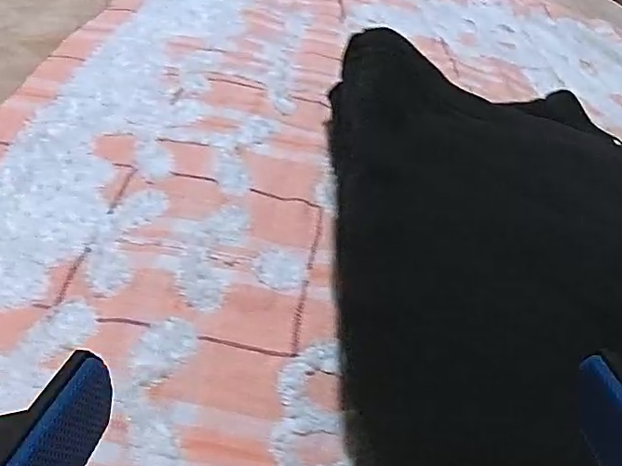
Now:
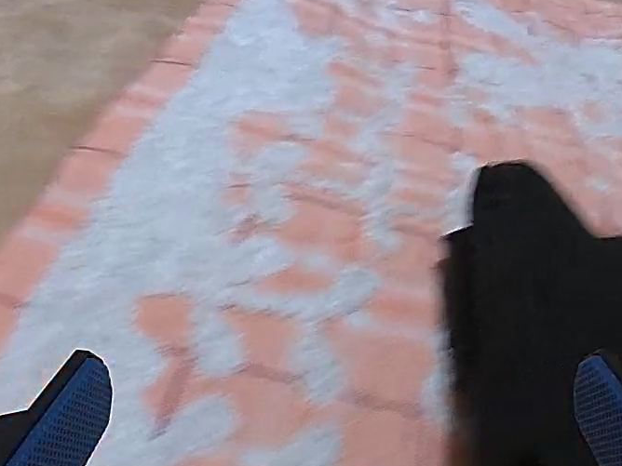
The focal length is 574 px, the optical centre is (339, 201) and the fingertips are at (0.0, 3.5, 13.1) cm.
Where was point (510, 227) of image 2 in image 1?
[372, 68]
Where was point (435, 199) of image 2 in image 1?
[323, 83]
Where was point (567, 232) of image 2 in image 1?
[422, 79]
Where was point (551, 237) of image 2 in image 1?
[408, 80]
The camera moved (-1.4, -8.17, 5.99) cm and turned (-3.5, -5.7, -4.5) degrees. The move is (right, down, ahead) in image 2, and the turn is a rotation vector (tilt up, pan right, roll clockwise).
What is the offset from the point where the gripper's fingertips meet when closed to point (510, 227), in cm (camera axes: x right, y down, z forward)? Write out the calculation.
In image 1: (372, 68)
Lens distortion: small
Corrected for the turn = (372, 68) rotated by (3.5, 5.7, 4.5) degrees = (443, 34)
Disparity in y = 34 - 227 = -193 px
Pixels from centre = 34 - 201 = -167 px
Depth = (focal length * move down - pixels from centre * move ahead) / disparity = (574 * (-8.17) - (-167) * 5.99) / (-193) = (-4689.58 - (-1000.33)) / (-193) = -3689.25 / (-193) = 19.1 cm
Right of the camera ~ 5.9 cm
Down from the camera ~ 0.9 cm
From the fingertips = (right, down, depth) - fingertips = (5.9, 0.9, 19.1) - (0.0, 3.5, 13.1) = (5.9, -2.6, 6.0) cm
Between the fingers? no
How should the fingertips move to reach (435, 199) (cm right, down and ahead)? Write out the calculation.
In image 1: (323, 83)
Lens distortion: small
Corrected for the turn = (323, 83) rotated by (3.5, 5.7, 4.5) degrees = (391, 47)
Disparity in y = 47 - 199 = -152 px
Pixels from centre = 47 - 201 = -154 px
Depth = (focal length * move down - pixels from centre * move ahead) / disparity = (574 * (-8.17) - (-154) * 5.99) / (-152) = (-4689.58 - (-922.46)) / (-152) = -3767.12 / (-152) = 24.8 cm
Right of the camera = (x - centre x) * depth / focal length = (435 - 339) * 24.8 / 574 = 4.1 cm
Down from the camera = (y - centre y) * depth / focal length = (199 - 201) * 24.8 / 574 = -0.1 cm
From the fingertips = (right, down, depth) - fingertips = (4.1, -0.1, 24.8) - (0.0, 3.5, 13.1) = (4.1, -3.6, 11.7) cm
Between the fingers? no
